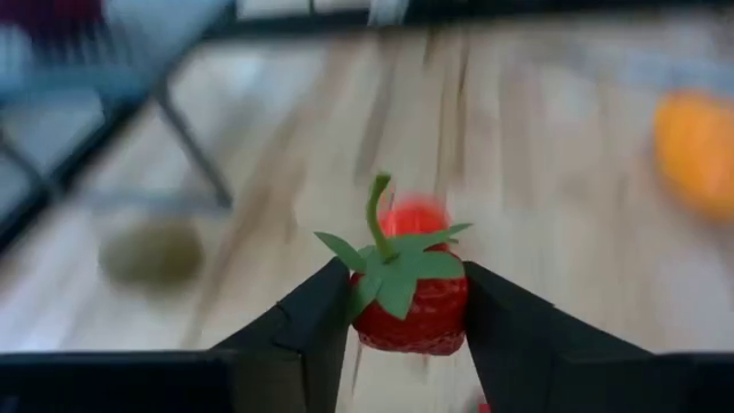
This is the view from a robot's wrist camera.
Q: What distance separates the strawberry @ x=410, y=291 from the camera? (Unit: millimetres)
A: Depth: 87 millimetres.
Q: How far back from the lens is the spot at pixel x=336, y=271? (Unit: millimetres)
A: Looks like 96 millimetres.
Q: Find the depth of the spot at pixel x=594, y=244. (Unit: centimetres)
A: The depth is 26.2 centimetres.
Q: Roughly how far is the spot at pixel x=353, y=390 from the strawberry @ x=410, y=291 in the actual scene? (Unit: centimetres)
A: 16.7 centimetres or so.
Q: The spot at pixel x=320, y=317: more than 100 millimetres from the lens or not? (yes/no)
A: no
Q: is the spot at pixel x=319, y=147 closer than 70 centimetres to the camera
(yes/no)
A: yes
